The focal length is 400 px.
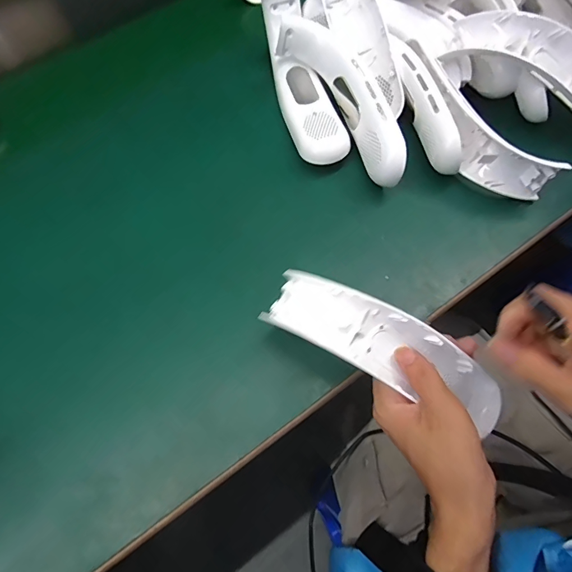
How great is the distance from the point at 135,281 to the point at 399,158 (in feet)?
1.237

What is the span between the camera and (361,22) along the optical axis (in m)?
0.412

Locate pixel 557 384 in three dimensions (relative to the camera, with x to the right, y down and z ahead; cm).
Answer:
(16.4, 6.0, 24.2)

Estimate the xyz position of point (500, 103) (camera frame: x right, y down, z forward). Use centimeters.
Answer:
(22.2, -18.9, 41.5)

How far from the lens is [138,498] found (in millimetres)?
293

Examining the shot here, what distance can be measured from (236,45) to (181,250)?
298 mm

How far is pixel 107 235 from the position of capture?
53.9 cm

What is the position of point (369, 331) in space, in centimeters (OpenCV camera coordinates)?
(6.1, 3.3, 28.9)

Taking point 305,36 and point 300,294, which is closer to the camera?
point 300,294

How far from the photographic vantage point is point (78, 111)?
0.518 m

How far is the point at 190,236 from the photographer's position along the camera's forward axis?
1.944ft

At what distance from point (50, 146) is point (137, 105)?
125 millimetres

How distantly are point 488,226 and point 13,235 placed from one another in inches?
20.42

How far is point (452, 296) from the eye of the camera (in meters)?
0.345

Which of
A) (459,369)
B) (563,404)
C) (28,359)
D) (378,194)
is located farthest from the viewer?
(28,359)

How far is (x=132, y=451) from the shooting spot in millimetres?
304

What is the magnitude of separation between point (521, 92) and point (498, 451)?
37.1 cm

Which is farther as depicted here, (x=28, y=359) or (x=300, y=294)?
(x=28, y=359)

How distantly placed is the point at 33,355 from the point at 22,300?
0.068 meters

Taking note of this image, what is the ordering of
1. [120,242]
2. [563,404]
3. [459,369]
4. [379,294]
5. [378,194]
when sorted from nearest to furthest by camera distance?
[563,404], [459,369], [379,294], [378,194], [120,242]

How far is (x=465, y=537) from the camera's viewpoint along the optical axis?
248 millimetres

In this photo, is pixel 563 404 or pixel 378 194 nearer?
pixel 563 404

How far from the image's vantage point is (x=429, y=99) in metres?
0.369
